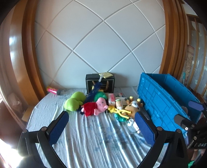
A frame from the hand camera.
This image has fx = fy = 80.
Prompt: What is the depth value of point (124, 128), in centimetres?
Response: 50.6 cm

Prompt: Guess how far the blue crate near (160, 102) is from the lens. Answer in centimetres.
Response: 39.5 cm

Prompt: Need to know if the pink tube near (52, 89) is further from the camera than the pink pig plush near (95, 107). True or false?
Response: true

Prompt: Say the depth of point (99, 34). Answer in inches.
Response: 24.9 in

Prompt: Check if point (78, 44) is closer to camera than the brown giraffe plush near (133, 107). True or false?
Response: false

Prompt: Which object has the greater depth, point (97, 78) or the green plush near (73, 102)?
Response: point (97, 78)

